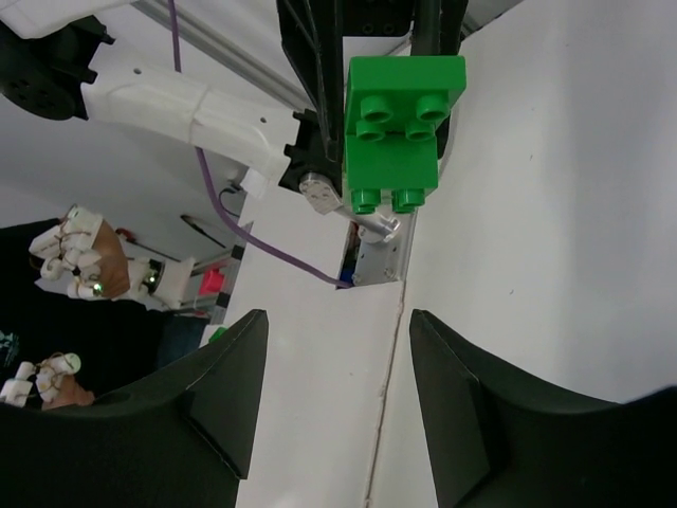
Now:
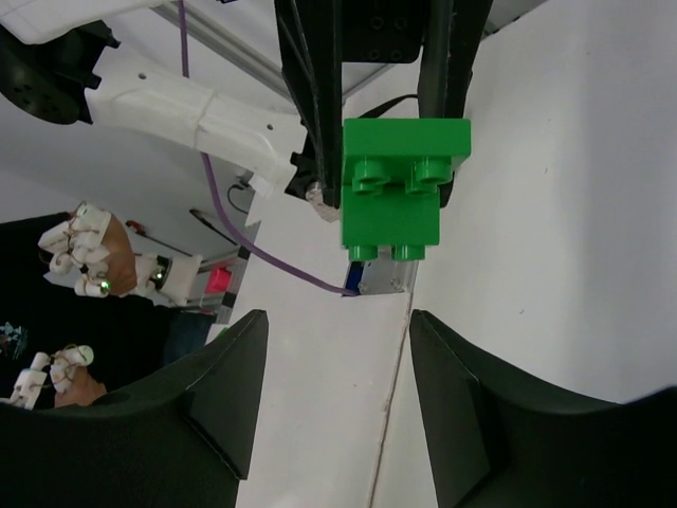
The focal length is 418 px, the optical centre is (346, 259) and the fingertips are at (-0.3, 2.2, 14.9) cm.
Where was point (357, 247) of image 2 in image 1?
[360, 192]
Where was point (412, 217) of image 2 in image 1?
[411, 161]
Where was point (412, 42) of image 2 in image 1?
[402, 18]
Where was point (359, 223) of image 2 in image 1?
[362, 170]
